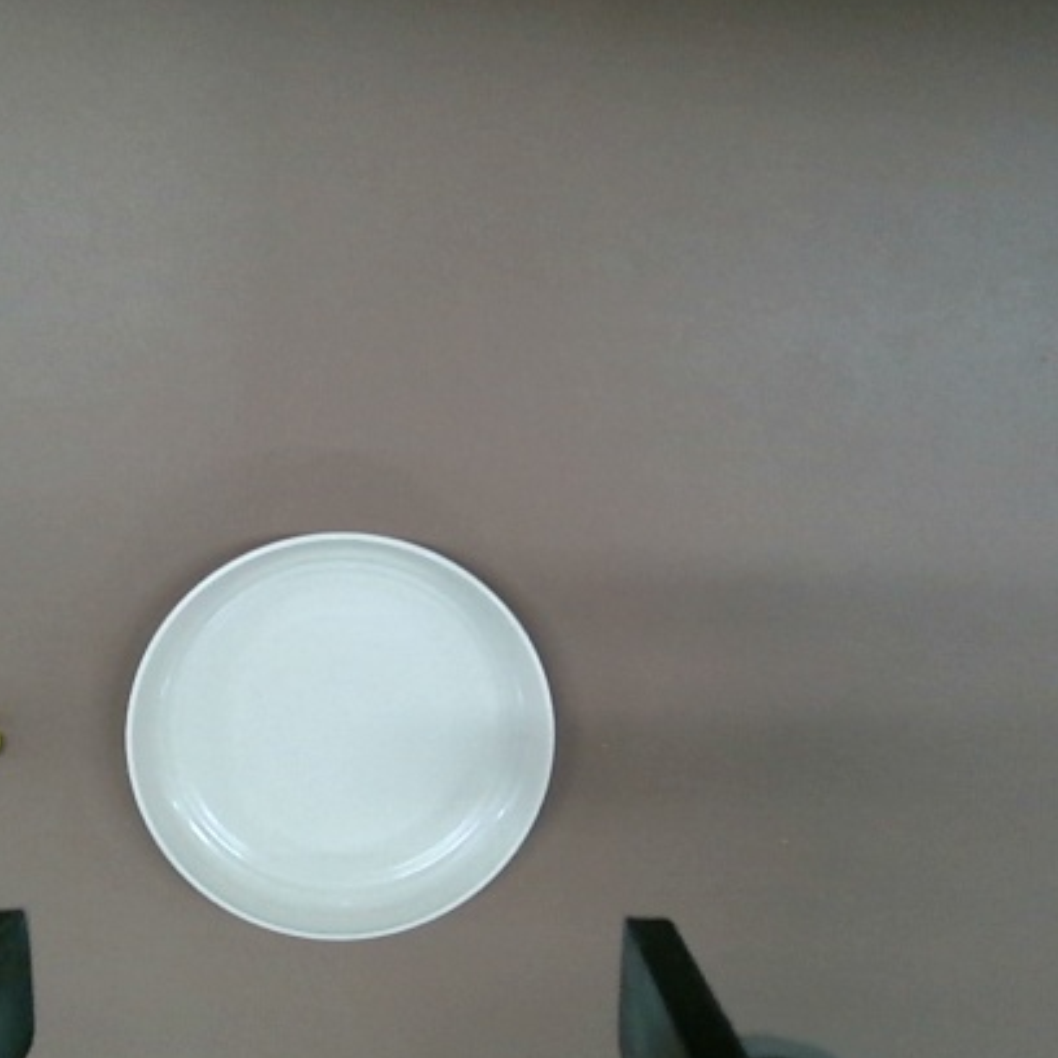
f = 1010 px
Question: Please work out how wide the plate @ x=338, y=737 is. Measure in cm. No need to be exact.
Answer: 20 cm.

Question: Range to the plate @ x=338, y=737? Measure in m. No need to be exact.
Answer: 0.49 m.

